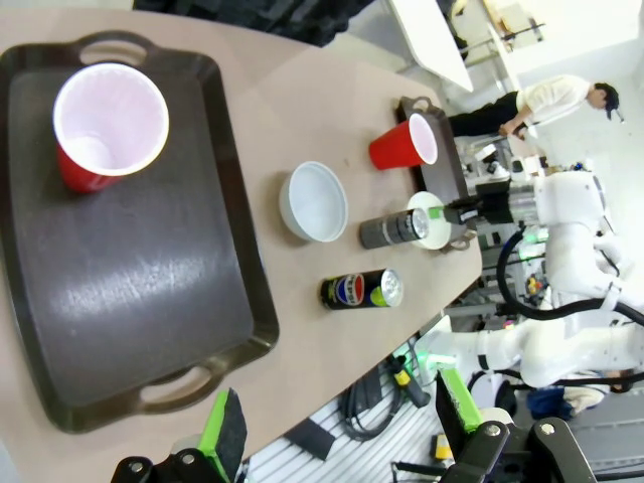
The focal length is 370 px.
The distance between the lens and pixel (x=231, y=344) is 411 millimetres.
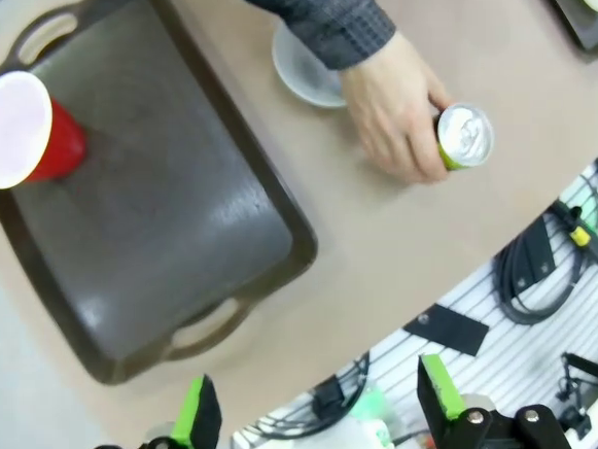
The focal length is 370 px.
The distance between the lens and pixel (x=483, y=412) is 89 millimetres.
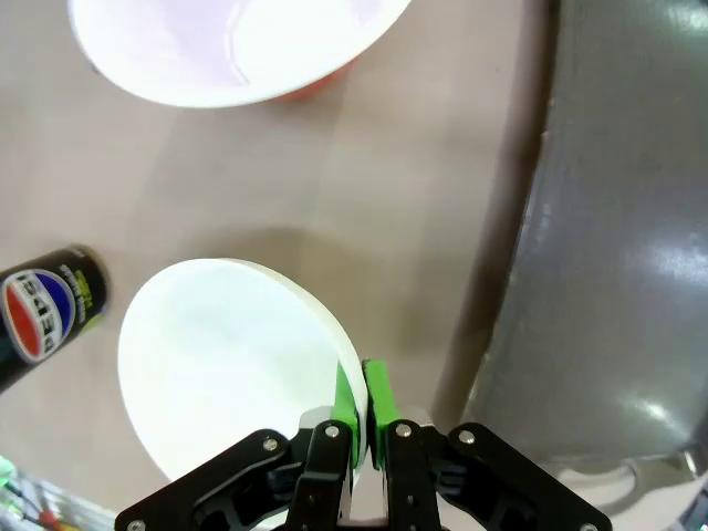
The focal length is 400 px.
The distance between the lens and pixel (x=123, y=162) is 185 millimetres.
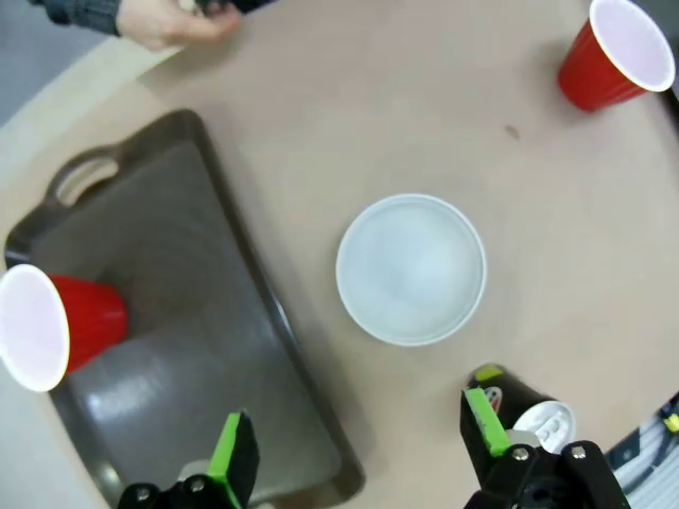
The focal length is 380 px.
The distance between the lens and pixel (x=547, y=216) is 322 millimetres.
